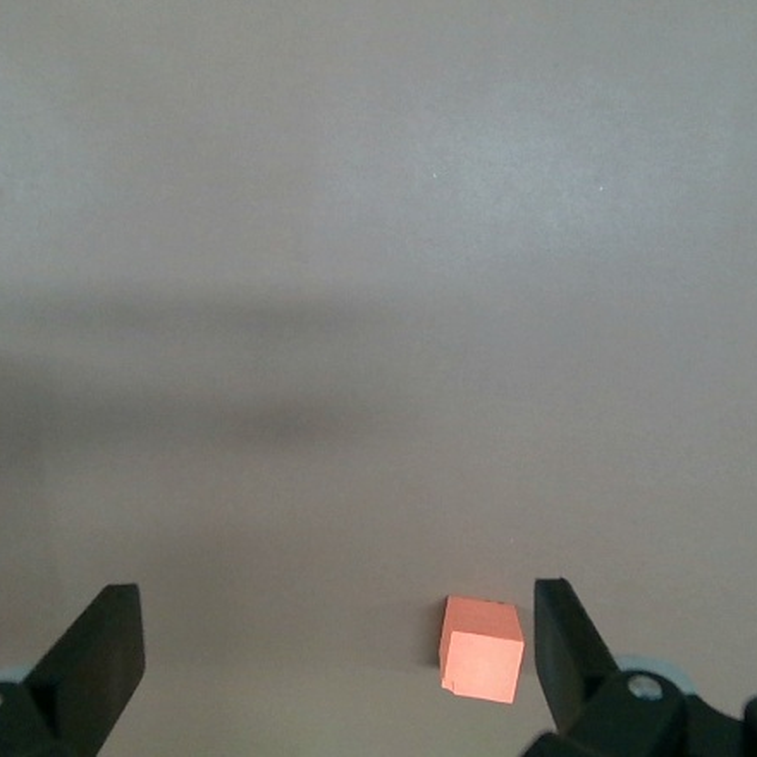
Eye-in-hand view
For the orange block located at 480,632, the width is 3 in.
